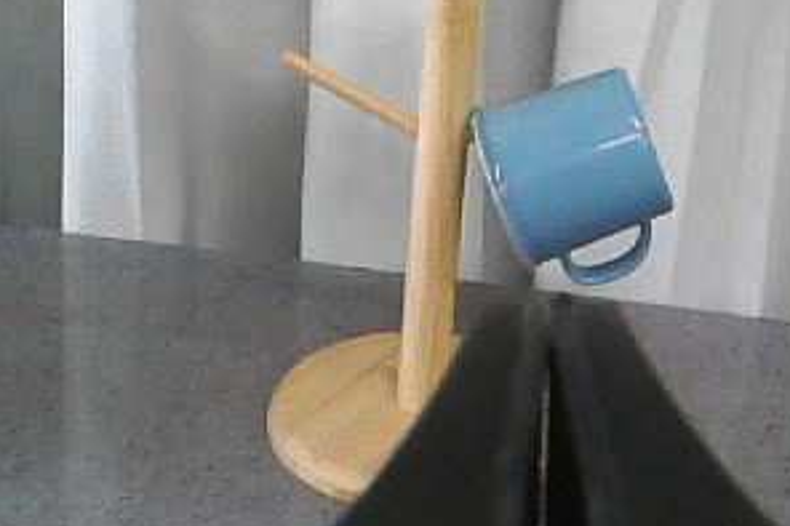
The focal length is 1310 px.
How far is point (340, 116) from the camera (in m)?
0.72
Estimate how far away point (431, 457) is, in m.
0.09
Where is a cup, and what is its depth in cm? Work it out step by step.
Pixel: (569, 164)
Edges: (498, 210), (655, 157)
Apparent size = sqrt((655 - 498)**2 + (210 - 157)**2) = 166 px
Physical size ~ 6.7 cm
Depth = focal length * physical size / apparent size = 1310 * 6.7 / 166 = 52.9 cm
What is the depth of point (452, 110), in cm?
53.5
